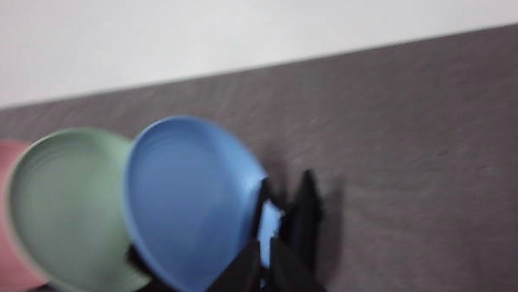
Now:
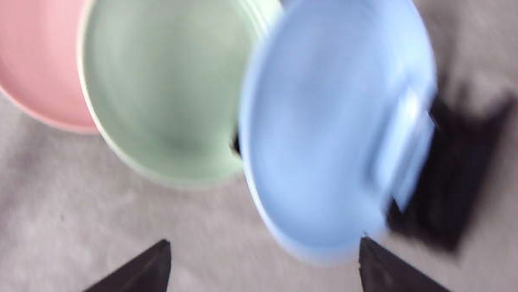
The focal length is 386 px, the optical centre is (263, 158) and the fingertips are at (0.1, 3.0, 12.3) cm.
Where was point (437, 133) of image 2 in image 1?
[283, 217]
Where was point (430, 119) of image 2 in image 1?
[273, 207]
